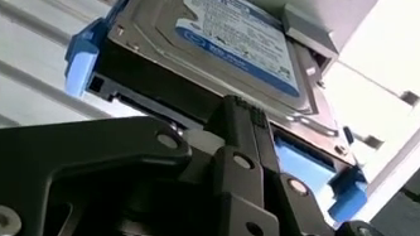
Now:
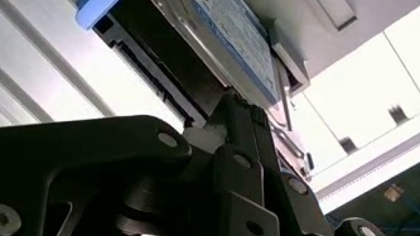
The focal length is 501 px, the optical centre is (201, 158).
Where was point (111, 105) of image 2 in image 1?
hidden
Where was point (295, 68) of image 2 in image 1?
[318, 46]
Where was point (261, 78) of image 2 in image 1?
[273, 72]
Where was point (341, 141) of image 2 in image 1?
[402, 97]
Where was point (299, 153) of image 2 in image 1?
[331, 132]
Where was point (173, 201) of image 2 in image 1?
moved
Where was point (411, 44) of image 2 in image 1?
out of view
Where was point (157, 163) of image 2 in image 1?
moved
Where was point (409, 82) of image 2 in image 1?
out of view
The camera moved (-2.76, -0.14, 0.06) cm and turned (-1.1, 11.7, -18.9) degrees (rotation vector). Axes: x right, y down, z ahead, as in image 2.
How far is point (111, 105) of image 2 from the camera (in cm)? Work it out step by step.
Match in image 1: hidden, so can't triangulate
Estimated depth ≈ 34.9 cm
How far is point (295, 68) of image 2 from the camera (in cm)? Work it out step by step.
Match in image 1: (318, 46)
Lens distortion: small
With the camera's turn undone = (318, 46) rotated by (1.1, -11.7, 18.9) degrees = (246, 66)
Parallax in x = 246 − 295 = -49 px
Pixels from centre = 246 − 201 = 45 px
Depth = (focal length × move right − pixels from centre × move ahead) ÷ parallax = (501 × (-2.76) − 45 × 0.06) ÷ (-49) = (-1382.76 − 2.7) ÷ (-49) = -1385.46 ÷ (-49) = 28.3 cm
